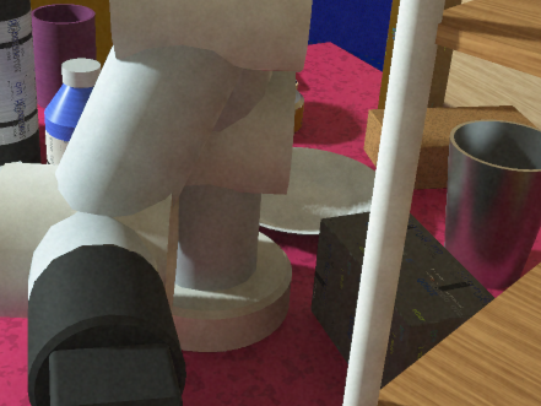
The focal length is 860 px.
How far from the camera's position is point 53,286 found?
416 millimetres

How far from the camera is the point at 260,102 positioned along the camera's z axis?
20.18 inches

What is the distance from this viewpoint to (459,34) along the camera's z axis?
24.2 cm

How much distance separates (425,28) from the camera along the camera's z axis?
0.244 m

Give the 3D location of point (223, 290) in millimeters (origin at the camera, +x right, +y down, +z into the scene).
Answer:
(-32, 59, 584)

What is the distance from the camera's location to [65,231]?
0.461m

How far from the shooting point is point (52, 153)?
681 mm

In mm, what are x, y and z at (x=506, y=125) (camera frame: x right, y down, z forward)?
(184, -61, 675)

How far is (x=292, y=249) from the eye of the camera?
69.7 centimetres

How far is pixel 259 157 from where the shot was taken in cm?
51.9

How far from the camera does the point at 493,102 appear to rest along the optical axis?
1.065m

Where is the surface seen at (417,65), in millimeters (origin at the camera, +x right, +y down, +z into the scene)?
(43, -40, 249)
